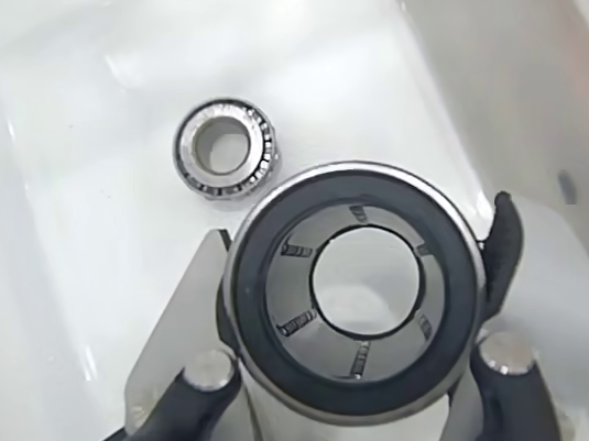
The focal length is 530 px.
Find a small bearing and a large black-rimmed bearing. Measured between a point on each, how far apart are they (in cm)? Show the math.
Small bearing: pixel (227, 144), depth: about 19.7 cm
Large black-rimmed bearing: pixel (353, 304), depth: about 18.4 cm
Offset across the image: about 7.4 cm
Depth offset = 19.7 - 18.4 = 1.3 cm
Straight-line distance = sqrt(offset across the image^2 + depth offset^2) = sqrt(7.4^2 + 1.3^2) = 7.5 cm
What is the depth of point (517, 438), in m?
0.074
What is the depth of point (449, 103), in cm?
19.8
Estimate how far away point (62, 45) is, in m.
0.217
